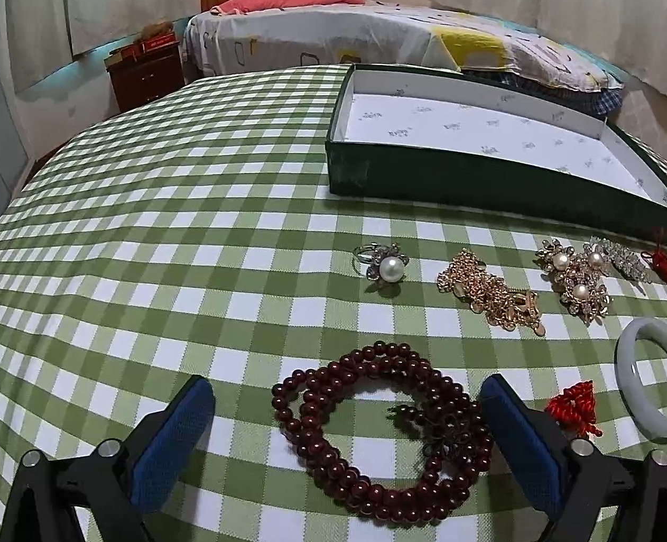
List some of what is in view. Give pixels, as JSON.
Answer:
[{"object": "dark red bead bracelet", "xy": [382, 431]}, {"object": "pearl ring", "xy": [385, 265]}, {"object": "gold chain", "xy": [493, 291]}]

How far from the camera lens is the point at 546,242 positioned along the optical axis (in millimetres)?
154

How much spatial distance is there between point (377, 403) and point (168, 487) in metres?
0.076

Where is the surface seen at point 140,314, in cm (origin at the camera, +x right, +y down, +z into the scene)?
(-9.4, 2.0, 13.7)

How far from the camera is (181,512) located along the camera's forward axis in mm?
80

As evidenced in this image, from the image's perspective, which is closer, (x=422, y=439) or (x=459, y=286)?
(x=422, y=439)

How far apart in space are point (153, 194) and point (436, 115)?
0.844 feet

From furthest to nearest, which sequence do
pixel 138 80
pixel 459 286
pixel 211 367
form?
pixel 138 80 → pixel 459 286 → pixel 211 367

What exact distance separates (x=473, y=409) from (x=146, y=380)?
128 millimetres

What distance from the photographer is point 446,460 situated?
0.302ft

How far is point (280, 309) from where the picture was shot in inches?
5.41

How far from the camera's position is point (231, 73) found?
1.232 m

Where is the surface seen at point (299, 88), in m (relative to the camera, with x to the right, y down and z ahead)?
(-0.042, -0.220, 0.346)

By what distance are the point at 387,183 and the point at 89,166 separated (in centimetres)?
30.3

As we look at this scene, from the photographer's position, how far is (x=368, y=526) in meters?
0.079

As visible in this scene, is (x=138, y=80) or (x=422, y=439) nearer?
(x=422, y=439)

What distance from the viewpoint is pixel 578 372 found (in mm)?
109

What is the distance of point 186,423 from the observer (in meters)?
0.087
